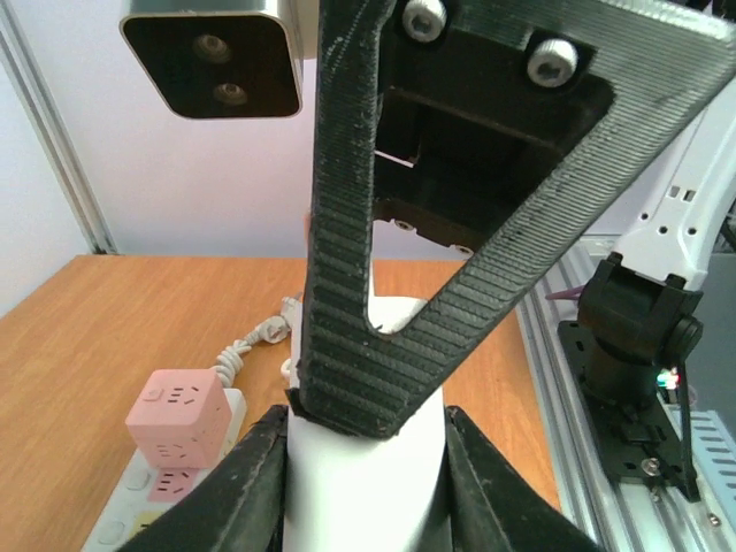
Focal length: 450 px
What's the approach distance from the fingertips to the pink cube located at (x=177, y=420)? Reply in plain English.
Roughly 0.190 m ahead of the tips.
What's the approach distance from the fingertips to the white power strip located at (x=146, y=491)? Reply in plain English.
Roughly 0.175 m ahead of the tips.
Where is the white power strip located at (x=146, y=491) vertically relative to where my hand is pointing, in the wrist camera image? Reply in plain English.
Looks like 0.247 m down.
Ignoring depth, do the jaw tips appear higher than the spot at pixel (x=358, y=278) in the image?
No.
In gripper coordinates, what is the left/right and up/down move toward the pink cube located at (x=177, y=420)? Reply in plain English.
You'd move 0.149 m to the left and 0.184 m down.
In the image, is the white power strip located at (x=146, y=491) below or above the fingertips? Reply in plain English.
The white power strip located at (x=146, y=491) appears below the fingertips in the image.
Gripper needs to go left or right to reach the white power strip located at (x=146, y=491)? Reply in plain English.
Left.
